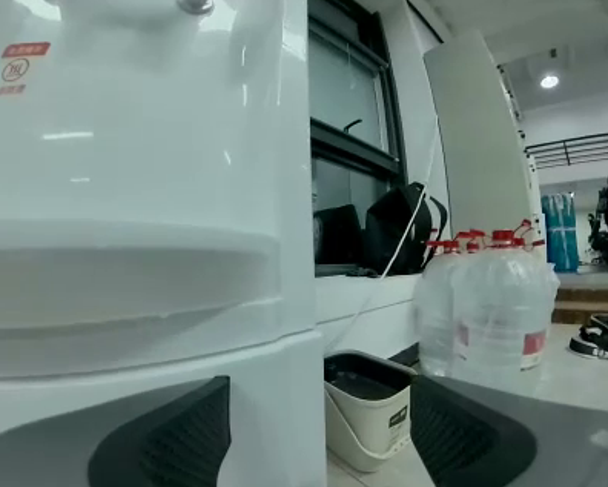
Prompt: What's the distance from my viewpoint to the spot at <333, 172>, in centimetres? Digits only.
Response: 127.2

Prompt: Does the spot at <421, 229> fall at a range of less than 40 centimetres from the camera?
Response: no

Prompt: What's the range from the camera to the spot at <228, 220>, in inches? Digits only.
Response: 5.3

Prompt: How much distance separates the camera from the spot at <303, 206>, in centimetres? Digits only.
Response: 14.1

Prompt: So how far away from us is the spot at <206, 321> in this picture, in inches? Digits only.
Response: 3.9

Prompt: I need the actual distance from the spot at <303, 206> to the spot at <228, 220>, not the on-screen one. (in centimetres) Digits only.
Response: 4.5

